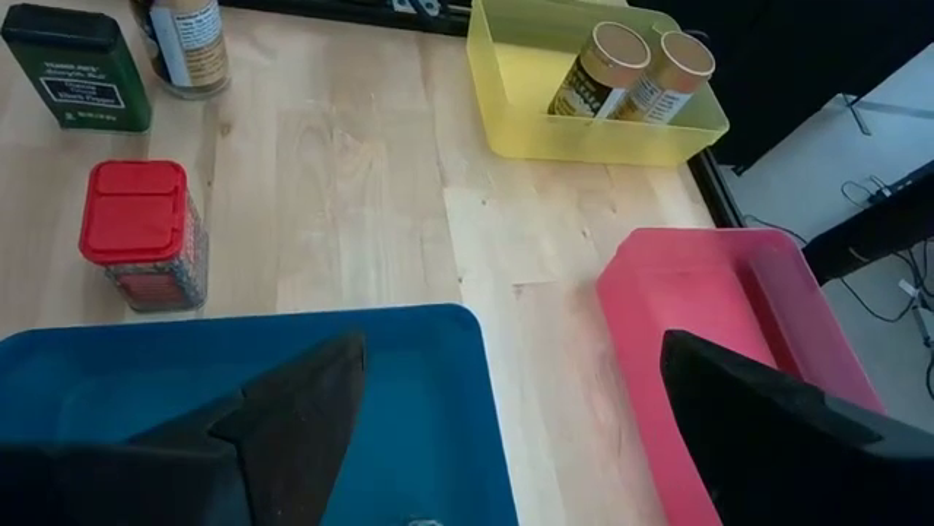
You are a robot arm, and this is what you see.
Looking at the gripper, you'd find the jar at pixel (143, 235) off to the left in this shot.
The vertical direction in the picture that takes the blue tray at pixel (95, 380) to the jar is up.
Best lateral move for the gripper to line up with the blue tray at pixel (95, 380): left.
